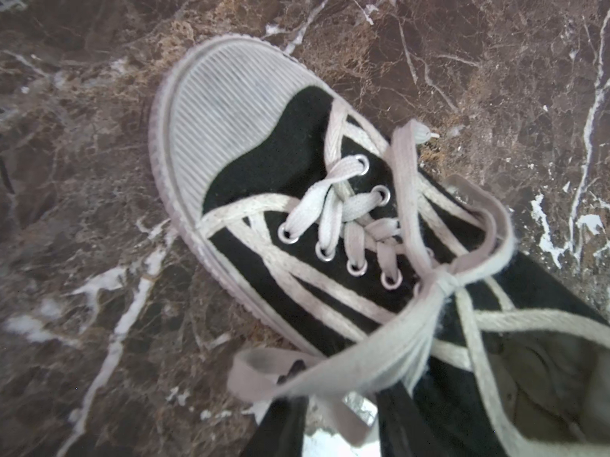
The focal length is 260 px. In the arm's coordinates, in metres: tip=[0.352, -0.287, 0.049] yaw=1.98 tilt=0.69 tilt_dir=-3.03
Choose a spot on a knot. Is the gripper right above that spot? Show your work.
Knot: pixel (446, 283)
Going straight down, the gripper lands at: (337, 375)
Error right in the picture: about 0.027 m
Error up in the picture: about 0.031 m
Picture right, in the arm's axes = (cos(yaw), sin(yaw)) = (cos(1.98), sin(1.98)) = (-0.398, 0.917)
Picture up, in the arm's axes = (-sin(yaw), cos(yaw)) = (-0.917, -0.398)
Move = error right * picture right + error up * picture up = 0.027 * (-0.398, 0.917) + 0.031 * (-0.917, -0.398) = (-0.039, 0.012) m
New position = tip + move = (0.352, -0.287) + (-0.039, 0.012) = (0.313, -0.275) m
Length of the move = sqrt((-0.039)^2 + 0.012^2) = 0.041 m
Lined up (within 0.02 m)? 0.041 >= 0.02, so no
